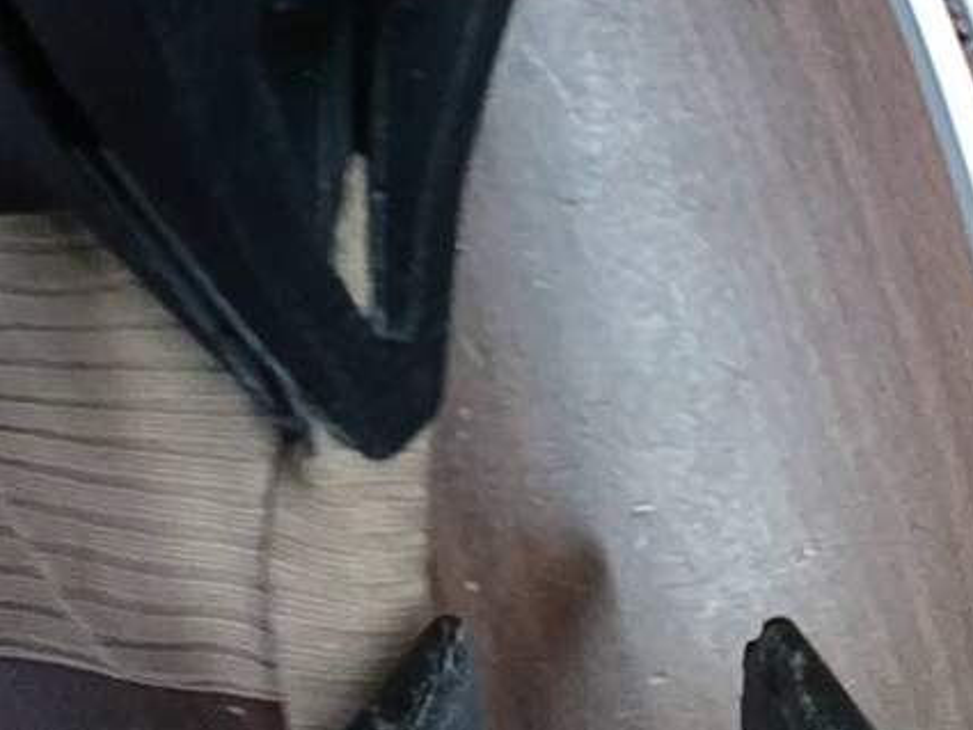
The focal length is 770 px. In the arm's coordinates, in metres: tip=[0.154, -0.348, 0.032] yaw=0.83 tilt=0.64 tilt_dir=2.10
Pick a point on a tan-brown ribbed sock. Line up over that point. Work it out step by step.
Tan-brown ribbed sock: pixel (76, 497)
Spot straight below the gripper: (576, 604)
Gap right in the picture ~ -0.082 m
Gap up in the picture ~ 0.014 m
Picture right, in the arm's axes = (cos(yaw), sin(yaw)) = (cos(0.83), sin(0.83)) = (0.675, 0.738)
Picture up, in the arm's axes = (-sin(yaw), cos(yaw)) = (-0.738, 0.675)
Move = gap right * picture right + gap up * picture up = -0.082 * (0.675, 0.738) + 0.014 * (-0.738, 0.675) = (-0.066, -0.051) m
Target = tip + move = (0.154, -0.348) + (-0.066, -0.051) = (0.088, -0.399) m
Length of the move = sqrt((-0.066)**2 + (-0.051)**2) = 0.083 m
Lined up before the move (within 0.02 m)? 0.083 >= 0.02, so no
